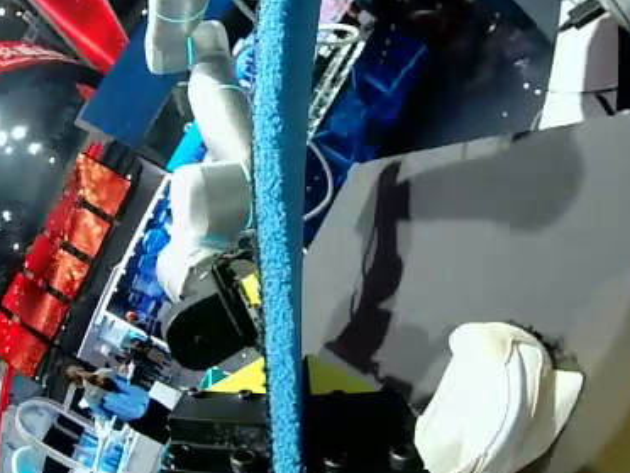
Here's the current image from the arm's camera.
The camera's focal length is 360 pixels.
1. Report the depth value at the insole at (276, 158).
0.056 metres.
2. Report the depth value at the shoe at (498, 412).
0.193 metres.
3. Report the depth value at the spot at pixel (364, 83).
2.528 metres.
